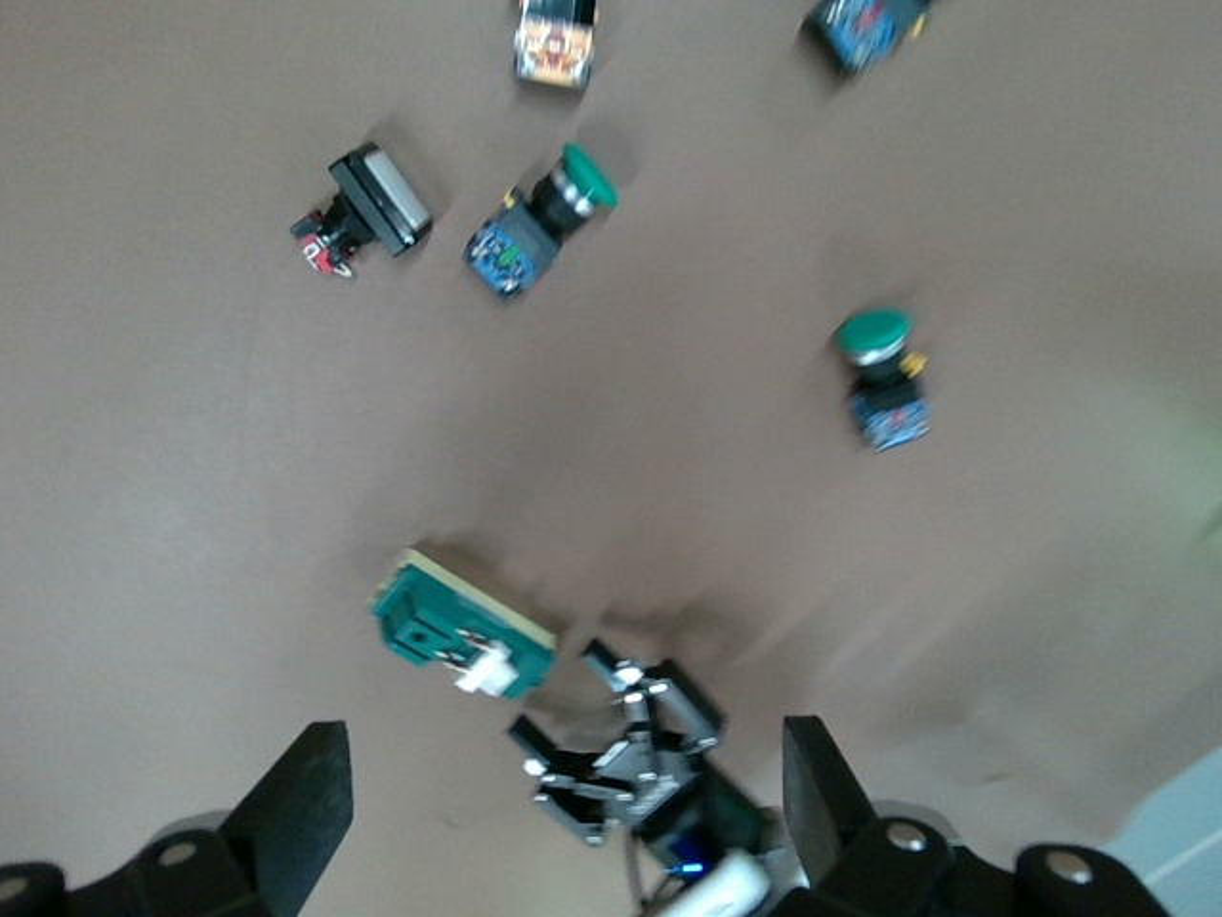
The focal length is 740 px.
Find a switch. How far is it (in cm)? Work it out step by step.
Position in the image: (464, 625)
Edges: (381, 586), (541, 683)
Apparent span = √((541 − 381)² + (683 − 586)²) = 187 px
Real span ≈ 12.4 cm
Depth = focal length × real span / apparent span = 740 × 12.4 / 187 = 49.1 cm
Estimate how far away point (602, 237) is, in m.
0.398
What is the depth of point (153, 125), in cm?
35.7
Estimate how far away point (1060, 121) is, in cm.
38.7
